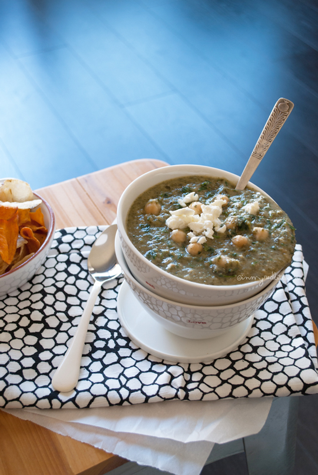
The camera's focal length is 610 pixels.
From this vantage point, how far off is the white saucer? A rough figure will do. The camera sees the white saucer at a depth of 0.53 meters.
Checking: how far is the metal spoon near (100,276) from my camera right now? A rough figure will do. The camera is separated from the metal spoon near (100,276) by 0.58 meters.
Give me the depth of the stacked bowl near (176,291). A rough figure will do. In camera coordinates, the stacked bowl near (176,291) has a depth of 0.45 meters.
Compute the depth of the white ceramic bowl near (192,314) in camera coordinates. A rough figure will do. The range from the camera to the white ceramic bowl near (192,314) is 0.46 meters.
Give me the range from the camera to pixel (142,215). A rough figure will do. In this image, the depth of pixel (142,215) is roughly 0.50 meters.
